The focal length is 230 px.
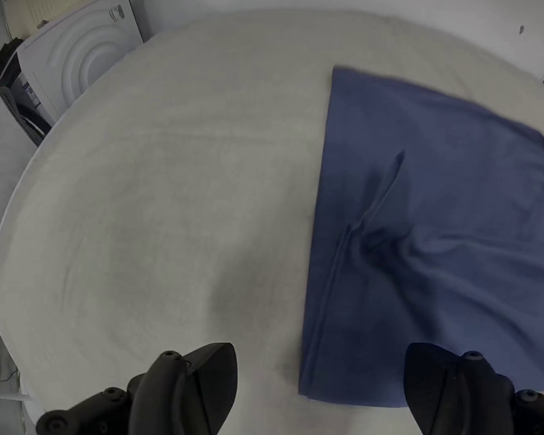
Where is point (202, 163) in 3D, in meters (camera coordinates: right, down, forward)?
(-0.065, -0.050, 0.204)

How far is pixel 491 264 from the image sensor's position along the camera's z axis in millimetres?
117

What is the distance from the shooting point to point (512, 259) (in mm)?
113

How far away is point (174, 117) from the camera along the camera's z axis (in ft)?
0.833

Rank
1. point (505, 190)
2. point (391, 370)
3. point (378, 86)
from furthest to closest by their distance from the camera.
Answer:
point (378, 86)
point (505, 190)
point (391, 370)

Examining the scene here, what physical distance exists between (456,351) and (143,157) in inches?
12.96

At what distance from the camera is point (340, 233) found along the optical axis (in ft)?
0.491

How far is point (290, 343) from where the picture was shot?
0.122 m

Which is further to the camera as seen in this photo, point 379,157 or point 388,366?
point 379,157

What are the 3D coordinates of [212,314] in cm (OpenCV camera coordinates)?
(-4.0, 6.1, 13.7)

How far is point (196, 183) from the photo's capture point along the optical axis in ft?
0.633

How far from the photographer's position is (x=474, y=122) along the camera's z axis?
0.632 feet

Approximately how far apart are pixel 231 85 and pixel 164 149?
122 mm

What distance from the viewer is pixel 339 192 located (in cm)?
16.6

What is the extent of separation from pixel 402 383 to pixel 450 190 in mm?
158

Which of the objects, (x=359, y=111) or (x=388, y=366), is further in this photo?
(x=359, y=111)

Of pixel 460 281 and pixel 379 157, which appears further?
pixel 379 157

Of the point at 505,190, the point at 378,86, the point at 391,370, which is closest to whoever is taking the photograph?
the point at 391,370

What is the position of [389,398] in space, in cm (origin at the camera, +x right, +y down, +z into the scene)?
(6.5, 10.8, 9.4)

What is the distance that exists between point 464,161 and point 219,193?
0.231m

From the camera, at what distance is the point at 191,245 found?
0.164 meters

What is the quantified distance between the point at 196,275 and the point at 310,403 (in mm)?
111

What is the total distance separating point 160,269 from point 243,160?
0.364 feet
